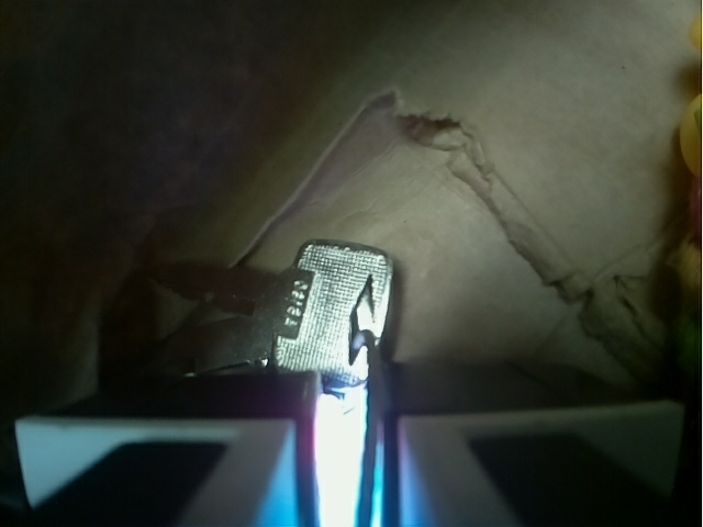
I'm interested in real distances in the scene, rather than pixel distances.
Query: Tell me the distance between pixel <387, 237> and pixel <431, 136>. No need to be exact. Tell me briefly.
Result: 1 in
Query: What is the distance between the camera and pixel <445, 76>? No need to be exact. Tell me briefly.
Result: That's 3 in.
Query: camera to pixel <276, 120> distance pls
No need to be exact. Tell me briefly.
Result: Roughly 3 in from the viewpoint.
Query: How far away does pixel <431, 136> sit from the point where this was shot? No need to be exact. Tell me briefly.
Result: Pixel <431, 136> sits about 3 in away.
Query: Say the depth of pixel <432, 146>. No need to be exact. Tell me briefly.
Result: Its depth is about 3 in.
